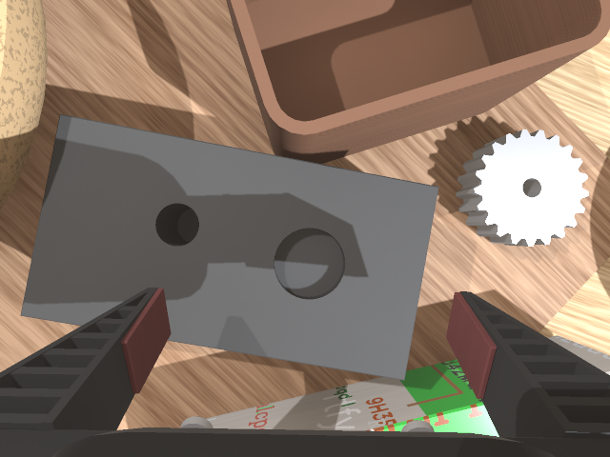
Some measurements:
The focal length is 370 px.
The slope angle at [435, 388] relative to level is 90°.
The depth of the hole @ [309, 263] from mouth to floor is 6 millimetres.
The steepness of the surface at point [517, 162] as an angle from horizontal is 0°.
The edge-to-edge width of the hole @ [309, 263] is 27 millimetres.
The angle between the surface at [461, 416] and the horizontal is 0°.
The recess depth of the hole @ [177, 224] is 27 millimetres.
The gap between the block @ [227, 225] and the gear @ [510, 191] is 30 millimetres.
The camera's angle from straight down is 3°.
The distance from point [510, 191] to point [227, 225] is 133 millimetres.
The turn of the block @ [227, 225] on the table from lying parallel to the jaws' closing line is 10°.
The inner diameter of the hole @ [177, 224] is 16 millimetres.
